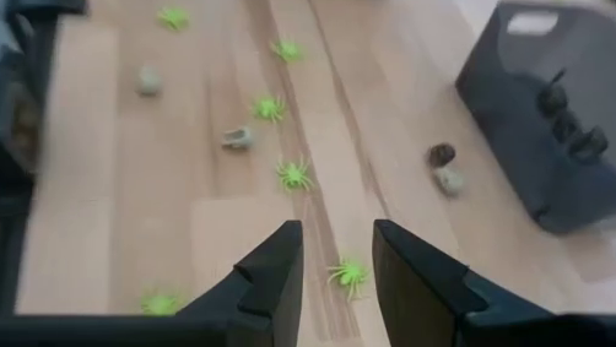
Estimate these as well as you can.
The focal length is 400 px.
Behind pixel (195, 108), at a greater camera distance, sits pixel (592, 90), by 9 centimetres.
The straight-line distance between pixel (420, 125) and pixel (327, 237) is 15 centimetres.
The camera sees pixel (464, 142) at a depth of 36 centimetres.
